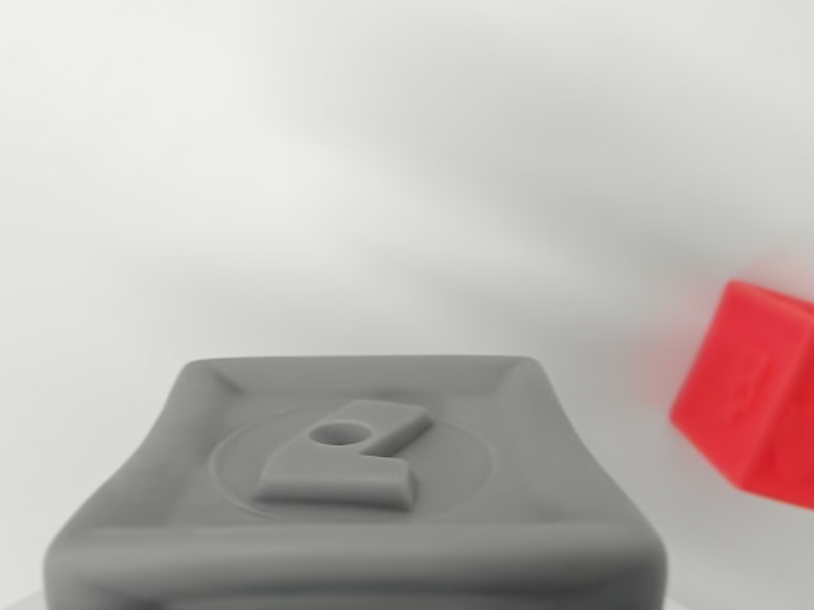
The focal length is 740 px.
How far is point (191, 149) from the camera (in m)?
0.244
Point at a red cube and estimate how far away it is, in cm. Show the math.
Pixel: (751, 404)
Edges: (742, 487), (798, 300)
Span in pixels = √((798 − 742)² + (487 − 300)²) = 195 px
Physical span ≈ 5.8 cm
Depth = focal length × physical span / span in pixels = 740 × 5.8 / 195 = 22.0 cm
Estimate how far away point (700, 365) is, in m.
0.258
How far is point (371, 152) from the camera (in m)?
0.244
